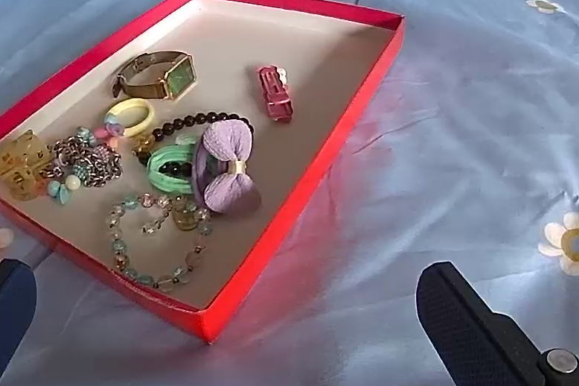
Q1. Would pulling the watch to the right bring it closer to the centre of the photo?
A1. yes

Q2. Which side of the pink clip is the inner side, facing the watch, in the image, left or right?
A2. left

